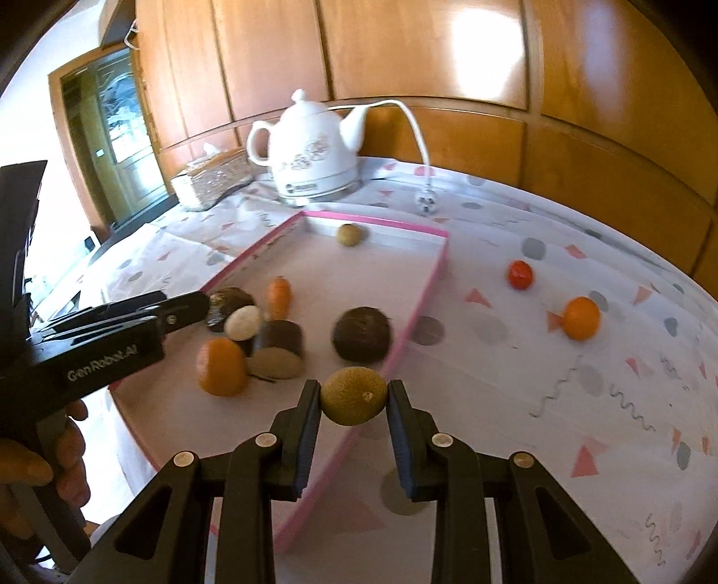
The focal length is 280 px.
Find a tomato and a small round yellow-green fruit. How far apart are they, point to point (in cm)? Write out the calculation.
Tomato: pixel (519, 274), depth ≈ 22.7 cm
Small round yellow-green fruit: pixel (352, 396), depth ≈ 10.6 cm
Gap across the image ≈ 17.3 cm
Depth gap = 22.7 − 10.6 = 12.1 cm
Distance = √(gap across the image² + depth gap²) = √(17.3² + 12.1²) = 21.1 cm
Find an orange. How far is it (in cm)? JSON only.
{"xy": [582, 315], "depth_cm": 17.2}
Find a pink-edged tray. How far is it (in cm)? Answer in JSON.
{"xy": [390, 272], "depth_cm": 26.2}
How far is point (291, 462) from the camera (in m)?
0.071
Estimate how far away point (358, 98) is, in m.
0.413
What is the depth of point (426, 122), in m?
0.380
